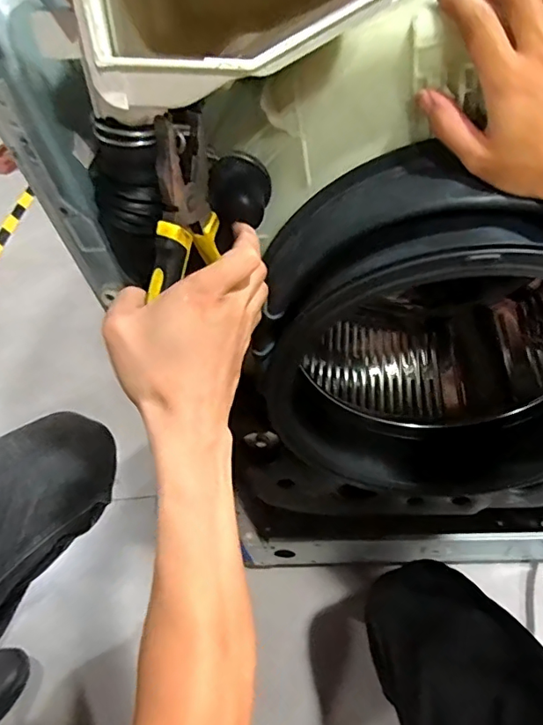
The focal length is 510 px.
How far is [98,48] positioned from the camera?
27.8 cm

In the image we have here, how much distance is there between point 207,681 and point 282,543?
0.495m

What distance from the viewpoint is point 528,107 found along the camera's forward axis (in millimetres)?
298

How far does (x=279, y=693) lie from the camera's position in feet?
2.289

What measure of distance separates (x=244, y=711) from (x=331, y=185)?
0.381 m

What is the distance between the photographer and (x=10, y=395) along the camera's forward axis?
1.384 meters

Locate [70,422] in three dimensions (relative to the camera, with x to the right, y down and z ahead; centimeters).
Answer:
(-25.3, 8.5, 70.0)

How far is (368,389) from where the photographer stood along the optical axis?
2.562 ft

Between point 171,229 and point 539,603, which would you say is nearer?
point 171,229

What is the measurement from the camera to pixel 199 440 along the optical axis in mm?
339

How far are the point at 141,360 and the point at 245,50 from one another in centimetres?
22.1

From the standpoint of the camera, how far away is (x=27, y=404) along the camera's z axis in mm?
1389

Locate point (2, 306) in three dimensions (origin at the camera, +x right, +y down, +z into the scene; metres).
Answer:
(-0.702, -0.134, 1.498)

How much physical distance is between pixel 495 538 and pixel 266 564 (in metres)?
0.359

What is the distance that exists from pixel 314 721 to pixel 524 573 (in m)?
0.387

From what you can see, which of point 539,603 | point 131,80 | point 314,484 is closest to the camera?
point 131,80

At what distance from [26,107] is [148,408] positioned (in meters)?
0.213

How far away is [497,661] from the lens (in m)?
0.428

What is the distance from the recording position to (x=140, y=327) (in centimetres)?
33.7

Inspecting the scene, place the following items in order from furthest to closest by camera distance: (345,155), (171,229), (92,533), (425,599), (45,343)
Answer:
(45,343) → (92,533) → (425,599) → (345,155) → (171,229)

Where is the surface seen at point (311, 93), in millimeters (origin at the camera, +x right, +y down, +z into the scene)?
(33, -185, 375)

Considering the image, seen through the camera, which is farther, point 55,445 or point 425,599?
point 55,445
